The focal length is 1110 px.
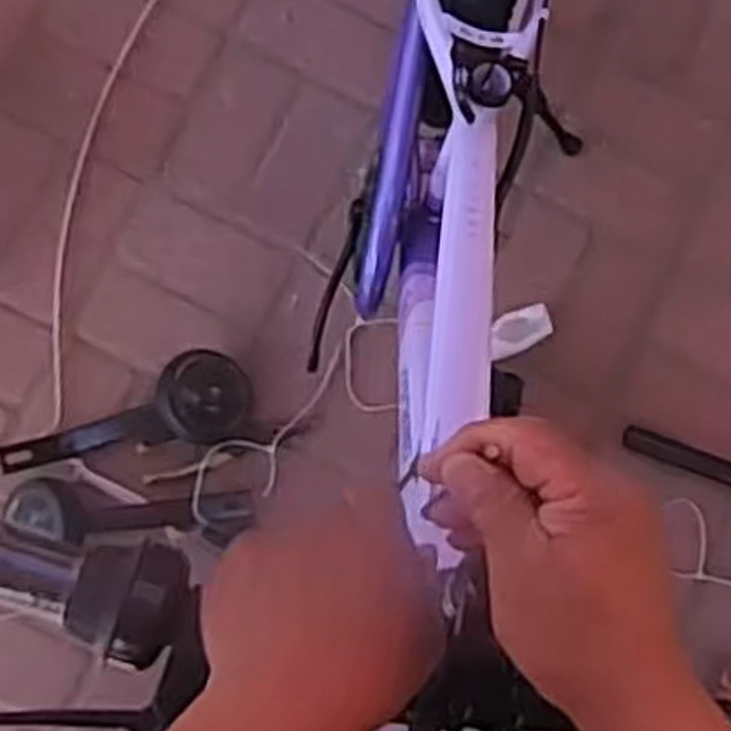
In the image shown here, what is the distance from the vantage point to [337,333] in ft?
4.366

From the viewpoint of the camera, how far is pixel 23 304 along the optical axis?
1.331 meters

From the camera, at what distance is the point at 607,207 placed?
132.4 centimetres

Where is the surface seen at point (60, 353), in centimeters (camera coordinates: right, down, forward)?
(-34.8, -1.7, 133.4)

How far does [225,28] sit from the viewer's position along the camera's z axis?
4.375 ft

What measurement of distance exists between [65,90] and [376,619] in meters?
1.002

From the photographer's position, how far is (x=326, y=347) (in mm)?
1332

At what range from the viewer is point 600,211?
52.10 inches

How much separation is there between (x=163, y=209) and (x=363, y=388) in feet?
1.034

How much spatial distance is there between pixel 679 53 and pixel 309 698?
43.42 inches

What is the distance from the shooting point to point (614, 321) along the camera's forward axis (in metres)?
1.334

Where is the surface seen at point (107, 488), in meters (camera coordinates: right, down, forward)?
(-0.286, 0.137, 1.302)

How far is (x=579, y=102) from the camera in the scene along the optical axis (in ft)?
4.359

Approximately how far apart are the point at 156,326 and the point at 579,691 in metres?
0.969

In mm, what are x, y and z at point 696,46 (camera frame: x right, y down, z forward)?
(414, -399, 1326)

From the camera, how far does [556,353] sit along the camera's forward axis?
133.0cm

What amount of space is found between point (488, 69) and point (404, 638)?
1.708ft
